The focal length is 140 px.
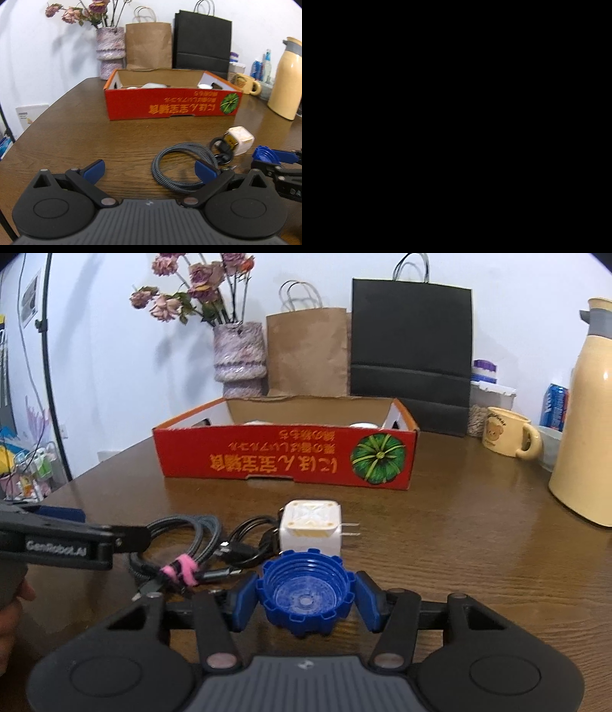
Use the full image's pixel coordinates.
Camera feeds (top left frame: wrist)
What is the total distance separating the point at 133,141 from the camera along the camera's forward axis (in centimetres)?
24.0

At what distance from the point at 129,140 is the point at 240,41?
796 mm

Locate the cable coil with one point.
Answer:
[186, 165]

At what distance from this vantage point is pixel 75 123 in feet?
0.939

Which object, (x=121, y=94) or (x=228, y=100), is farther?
(x=228, y=100)

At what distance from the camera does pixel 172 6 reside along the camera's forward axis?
487 millimetres

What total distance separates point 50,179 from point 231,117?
1.231ft

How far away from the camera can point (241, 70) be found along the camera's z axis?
1.803 ft

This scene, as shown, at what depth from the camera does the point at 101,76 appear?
1.923 feet

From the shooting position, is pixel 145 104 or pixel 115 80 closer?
pixel 145 104

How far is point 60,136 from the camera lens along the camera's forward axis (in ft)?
0.798

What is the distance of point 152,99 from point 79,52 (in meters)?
0.602

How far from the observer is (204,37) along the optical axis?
479 millimetres

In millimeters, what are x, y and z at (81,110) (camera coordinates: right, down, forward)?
(-180, -40, 335)

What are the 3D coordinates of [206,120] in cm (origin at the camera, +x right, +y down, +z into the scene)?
(12.9, -1.2, 30.5)

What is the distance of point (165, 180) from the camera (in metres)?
0.159

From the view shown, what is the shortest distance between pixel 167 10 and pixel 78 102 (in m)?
0.576
